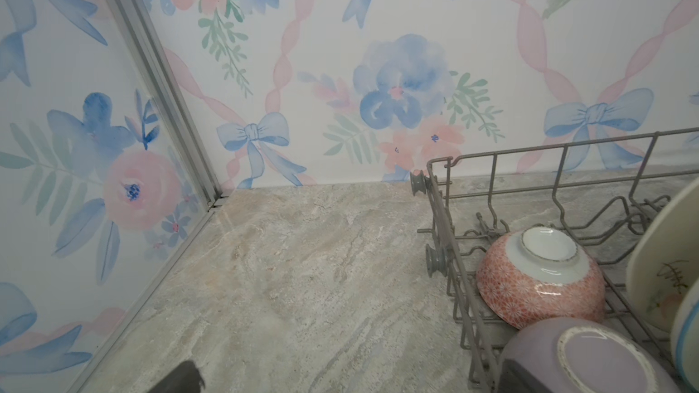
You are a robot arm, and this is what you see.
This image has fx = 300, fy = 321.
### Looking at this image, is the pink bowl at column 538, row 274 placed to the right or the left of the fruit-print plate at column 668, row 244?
left

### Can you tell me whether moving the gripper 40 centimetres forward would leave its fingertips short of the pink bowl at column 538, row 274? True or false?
false

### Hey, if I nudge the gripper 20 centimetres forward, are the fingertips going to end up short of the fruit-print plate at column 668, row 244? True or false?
false

